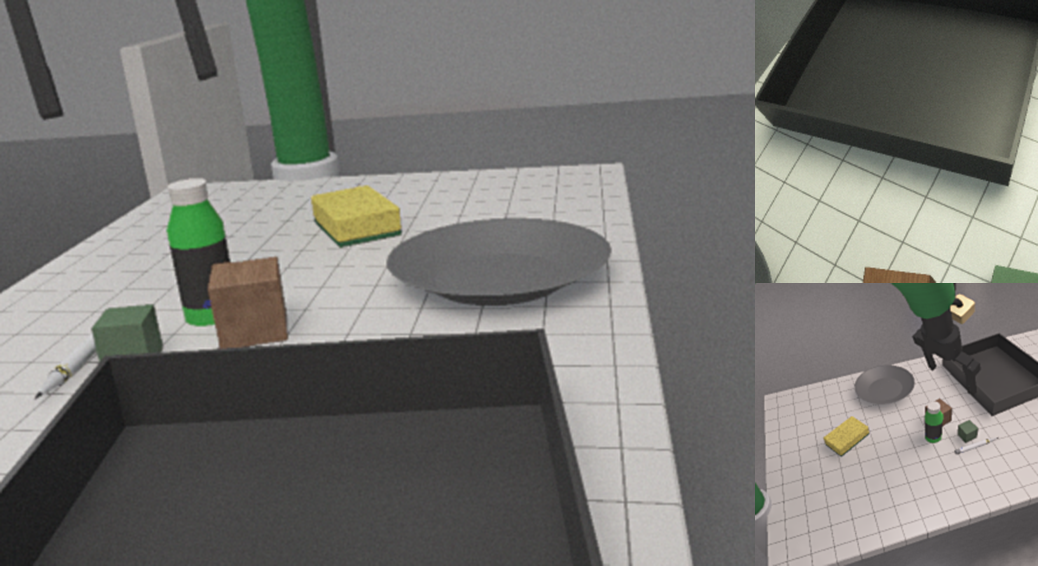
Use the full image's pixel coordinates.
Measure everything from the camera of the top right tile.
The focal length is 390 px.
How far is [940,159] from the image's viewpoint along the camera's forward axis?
35.6 cm

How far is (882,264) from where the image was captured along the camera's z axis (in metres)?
0.344

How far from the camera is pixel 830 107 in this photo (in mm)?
433

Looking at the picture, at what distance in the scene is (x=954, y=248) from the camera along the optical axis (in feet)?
1.109

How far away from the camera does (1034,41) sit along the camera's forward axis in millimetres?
423

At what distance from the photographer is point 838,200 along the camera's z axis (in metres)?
0.382

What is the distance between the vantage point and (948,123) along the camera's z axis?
39.4cm
